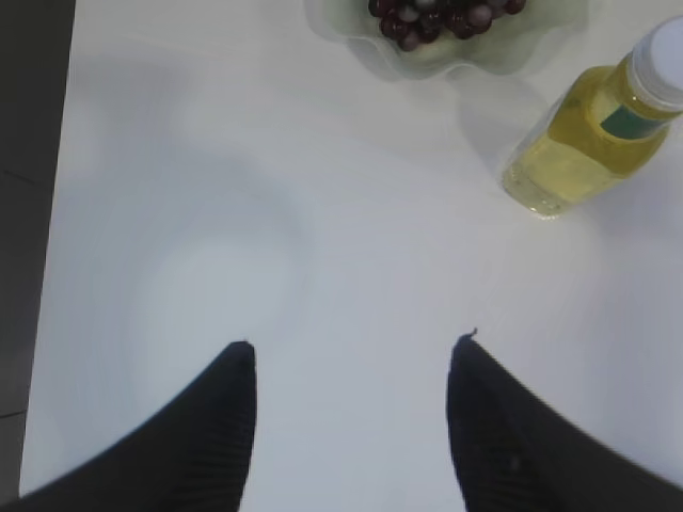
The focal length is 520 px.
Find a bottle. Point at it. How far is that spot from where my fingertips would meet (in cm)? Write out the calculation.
Where the fingertips would meet: pixel (351, 376), depth: about 12.0 cm
Bottle: pixel (603, 130), depth: about 28.7 cm
Forward = object depth - fingertip depth = 28.7 - 12.0 = 16.7 cm
Right of the fingertips: about 14.0 cm
Down from the fingertips: about -9.0 cm
Total distance = sqrt(forward^2 + right^2 + down^2) = sqrt(16.7^2 + 14.0^2 + (-9.0)^2) = 23.6 cm
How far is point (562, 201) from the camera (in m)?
0.385
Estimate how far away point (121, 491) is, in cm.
6.6
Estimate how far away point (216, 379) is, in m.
0.098
